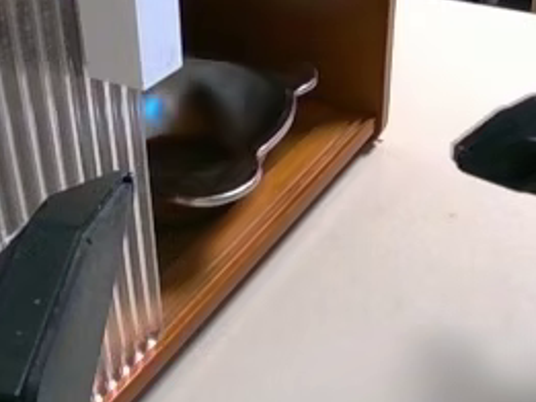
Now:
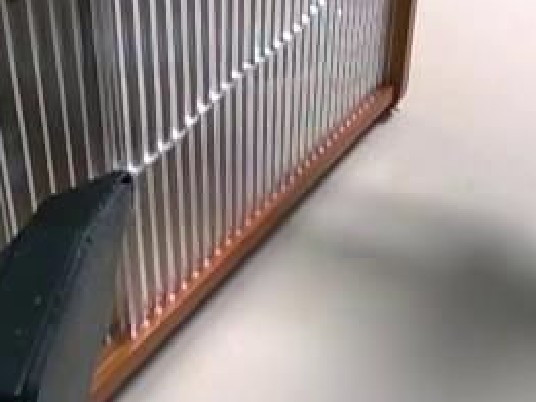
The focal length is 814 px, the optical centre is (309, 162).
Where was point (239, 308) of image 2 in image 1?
[227, 343]
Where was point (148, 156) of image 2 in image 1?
hidden
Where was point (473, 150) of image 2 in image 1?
[456, 179]
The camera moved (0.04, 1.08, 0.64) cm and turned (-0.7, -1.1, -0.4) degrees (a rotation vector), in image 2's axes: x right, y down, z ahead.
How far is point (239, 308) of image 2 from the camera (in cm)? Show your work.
In image 1: (227, 343)
Lens distortion: small
With the camera's turn undone = (227, 343) rotated by (0.7, 1.1, 0.4) degrees = (242, 332)
Disparity in y = 332 − 308 = 24 px
Pixels from centre = 332 − 162 = 170 px
Depth = (focal length × move down − pixels from centre × move ahead) ÷ disparity = (814 × 1.08 − 170 × 0.64) ÷ 24 = (879.12 − 108.8) ÷ 24 = 770.32 ÷ 24 = 32.1 cm
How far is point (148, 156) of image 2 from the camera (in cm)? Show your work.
In image 1: hidden, so can't triangulate
Depth ≈ 25.2 cm
